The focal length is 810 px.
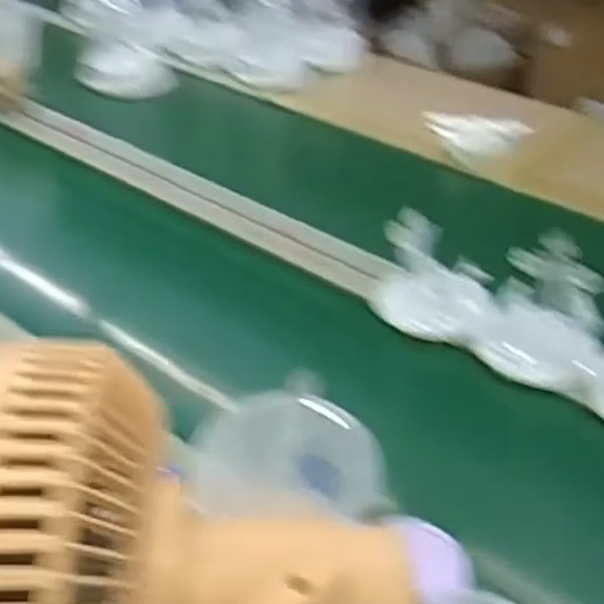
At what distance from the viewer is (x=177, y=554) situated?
1.067 ft

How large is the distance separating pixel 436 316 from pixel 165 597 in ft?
2.023

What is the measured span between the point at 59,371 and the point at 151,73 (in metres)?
1.360

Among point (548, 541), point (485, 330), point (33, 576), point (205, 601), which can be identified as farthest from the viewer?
point (548, 541)

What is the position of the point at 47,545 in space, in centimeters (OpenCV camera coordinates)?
(-8.2, 7.8, 26.3)

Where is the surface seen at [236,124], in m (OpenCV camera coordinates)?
(-0.130, -0.356, 1.609)

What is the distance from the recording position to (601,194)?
2.009m

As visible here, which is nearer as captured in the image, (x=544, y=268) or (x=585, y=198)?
(x=544, y=268)

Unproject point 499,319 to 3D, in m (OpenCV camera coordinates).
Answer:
(0.222, 0.020, 0.898)

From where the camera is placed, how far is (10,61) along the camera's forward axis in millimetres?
1369

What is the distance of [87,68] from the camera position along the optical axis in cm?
155.8

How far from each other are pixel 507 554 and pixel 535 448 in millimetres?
182

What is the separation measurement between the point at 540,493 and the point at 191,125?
100.9 cm

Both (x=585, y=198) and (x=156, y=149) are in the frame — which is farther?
(x=585, y=198)

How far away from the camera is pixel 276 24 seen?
1552 millimetres

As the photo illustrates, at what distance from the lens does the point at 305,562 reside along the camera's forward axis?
328 millimetres

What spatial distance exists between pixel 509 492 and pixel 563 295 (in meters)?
0.306

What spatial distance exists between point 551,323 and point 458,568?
457mm

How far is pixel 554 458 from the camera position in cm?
95.4

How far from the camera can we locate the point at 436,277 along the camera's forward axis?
0.891 meters

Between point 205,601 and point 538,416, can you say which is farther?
point 538,416

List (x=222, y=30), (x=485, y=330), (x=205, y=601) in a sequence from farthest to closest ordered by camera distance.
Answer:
(x=222, y=30), (x=485, y=330), (x=205, y=601)

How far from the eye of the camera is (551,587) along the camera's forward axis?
40.24 inches
